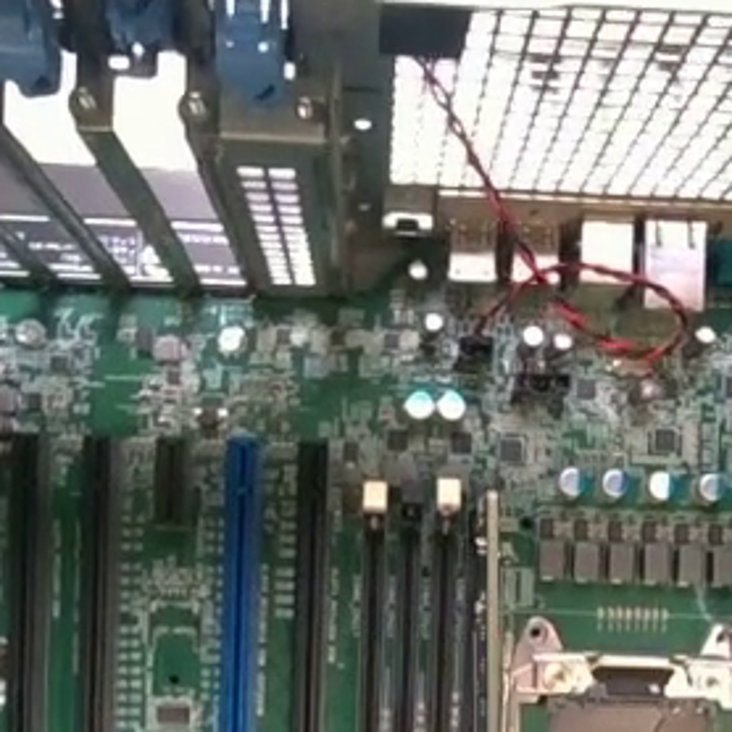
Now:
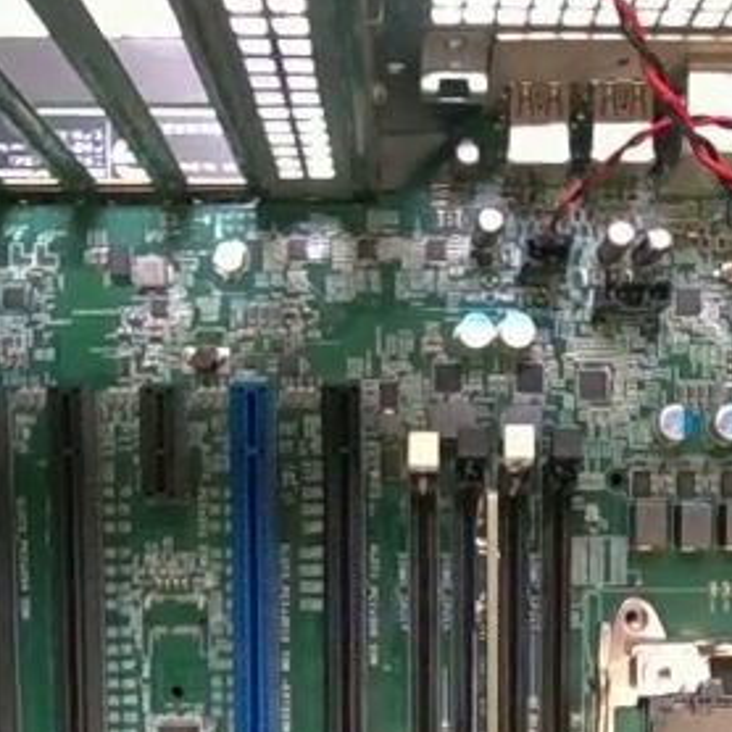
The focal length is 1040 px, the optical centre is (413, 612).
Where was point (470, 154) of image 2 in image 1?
[419, 271]
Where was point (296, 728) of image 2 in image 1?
[267, 711]
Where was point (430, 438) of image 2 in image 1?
[381, 486]
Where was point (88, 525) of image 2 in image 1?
[110, 544]
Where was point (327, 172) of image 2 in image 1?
[309, 280]
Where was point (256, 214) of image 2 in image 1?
[253, 308]
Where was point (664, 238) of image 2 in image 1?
[567, 341]
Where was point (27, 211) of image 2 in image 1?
[73, 298]
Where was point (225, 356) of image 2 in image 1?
[223, 416]
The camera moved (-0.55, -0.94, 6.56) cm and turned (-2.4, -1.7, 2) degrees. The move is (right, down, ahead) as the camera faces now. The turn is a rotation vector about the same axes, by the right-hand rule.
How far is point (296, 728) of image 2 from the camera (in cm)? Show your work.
Match in image 1: (267, 711)
Lens distortion: small
Corrected for the turn = (267, 711) rotated by (2.4, 1.7, -2) degrees = (302, 671)
Shift in y = 671 - 728 = -57 px
Pixels from centre = 671 - 612 = 59 px
Depth = (focal length * move down - pixels from centre * move ahead) / shift = (1040 * (-0.94) - 59 * 6.56) / (-57) = (-977.6 - 387.04) / (-57) = -1364.64 / (-57) = 23.9 cm
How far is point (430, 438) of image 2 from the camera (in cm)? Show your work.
Match in image 1: (381, 486)
Lens distortion: small
Corrected for the turn = (381, 486) rotated by (2.4, 1.7, -2) degrees = (407, 442)
Shift in x = 407 - 430 = -23 px
Pixels from centre = 407 - 413 = -6 px
Depth = (focal length * move right - pixels from centre * move ahead) / shift = (1040 * (-0.55) - (-6) * 6.56) / (-23) = (-572 - (-39.36)) / (-23) = -532.64 / (-23) = 23.2 cm
